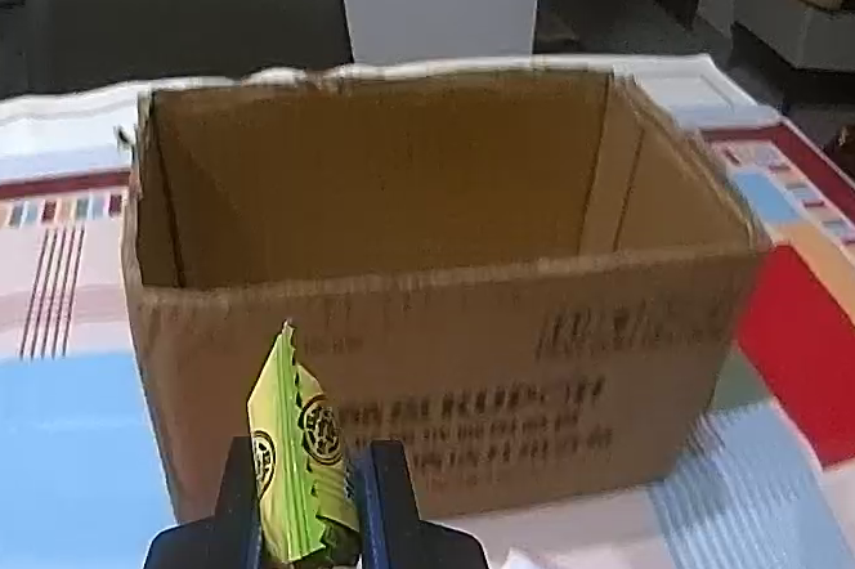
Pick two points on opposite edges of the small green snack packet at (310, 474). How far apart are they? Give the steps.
Physical size ≈ 1.2 cm
Opposite edges: (256, 483), (348, 469)
Size in the image = sqrt((348 - 256)^2 + (483 - 469)^2) = 93 px
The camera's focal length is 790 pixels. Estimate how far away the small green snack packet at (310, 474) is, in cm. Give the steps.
Distance from the camera = focal length * physical size / size in the image = 790 * 1.2 / 93 = 10.2 cm
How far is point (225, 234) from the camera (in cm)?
39.6
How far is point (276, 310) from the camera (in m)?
0.243
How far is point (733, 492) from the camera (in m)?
0.339
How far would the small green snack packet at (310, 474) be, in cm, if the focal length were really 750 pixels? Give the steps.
Distance from the camera = focal length * physical size / size in the image = 750 * 1.2 / 93 = 9.7 cm
